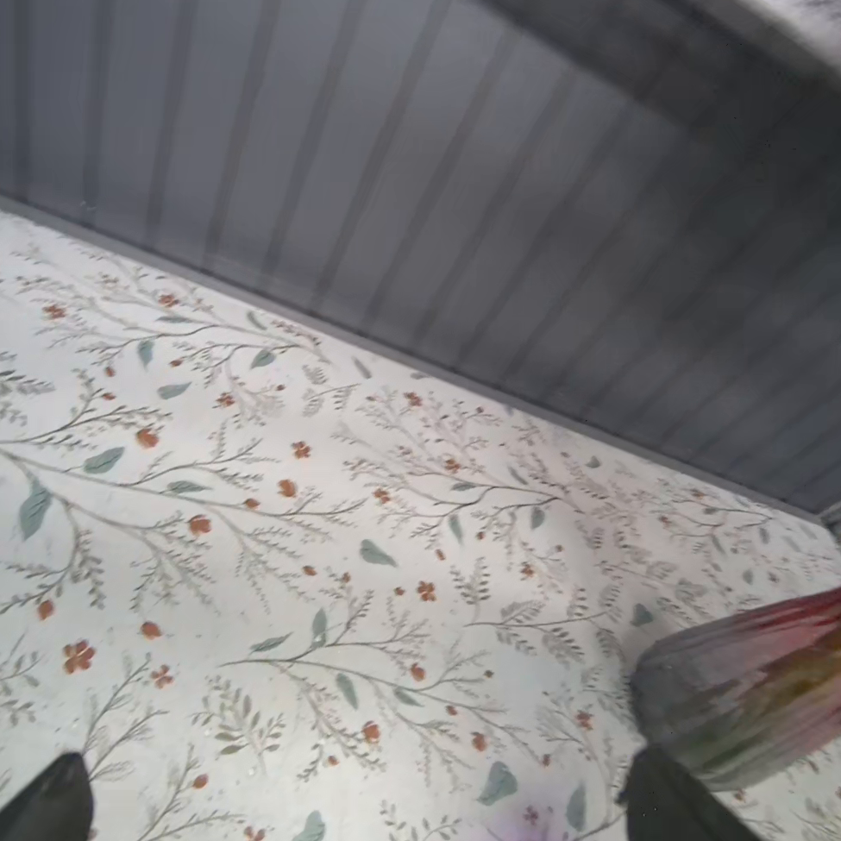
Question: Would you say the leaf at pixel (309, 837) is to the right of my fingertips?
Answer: no

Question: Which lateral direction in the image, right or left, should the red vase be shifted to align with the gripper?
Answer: left

